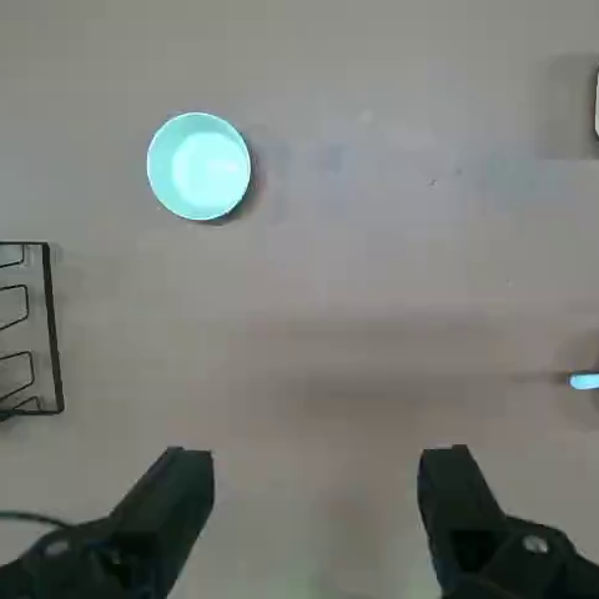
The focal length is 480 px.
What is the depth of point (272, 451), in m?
0.653
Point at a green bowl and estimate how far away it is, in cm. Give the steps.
Position in the image: (199, 156)
Opposite edges: (199, 112), (199, 220)
Span in pixels = 220 − 112 = 108 px
Actual span ≈ 12.1 cm
Depth = focal length × actual span ÷ span in pixels = 480 × 12.1 ÷ 108 = 53.8 cm
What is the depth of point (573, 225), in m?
0.598
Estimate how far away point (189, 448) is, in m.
0.651
